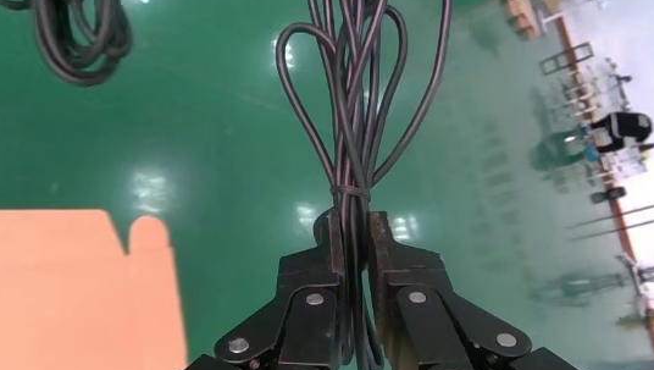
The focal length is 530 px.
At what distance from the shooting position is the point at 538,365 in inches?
3.62

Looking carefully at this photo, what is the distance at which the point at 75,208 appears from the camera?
59.5 centimetres

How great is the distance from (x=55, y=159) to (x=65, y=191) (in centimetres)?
3.9

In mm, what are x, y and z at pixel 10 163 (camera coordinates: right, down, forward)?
(-334, -23, 558)

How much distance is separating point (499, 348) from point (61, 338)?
0.484 meters

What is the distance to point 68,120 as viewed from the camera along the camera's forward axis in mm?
634

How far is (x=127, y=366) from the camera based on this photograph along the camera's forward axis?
0.512m

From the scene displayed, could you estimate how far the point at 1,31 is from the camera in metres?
0.604

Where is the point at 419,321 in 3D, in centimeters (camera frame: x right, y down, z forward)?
(1.8, 2.7, 10.3)

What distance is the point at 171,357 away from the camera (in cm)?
55.7

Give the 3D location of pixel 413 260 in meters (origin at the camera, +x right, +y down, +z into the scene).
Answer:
(0.021, 0.018, 0.129)

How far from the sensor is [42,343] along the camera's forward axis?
462 mm

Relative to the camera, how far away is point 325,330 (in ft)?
0.333

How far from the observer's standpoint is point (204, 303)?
2.313ft
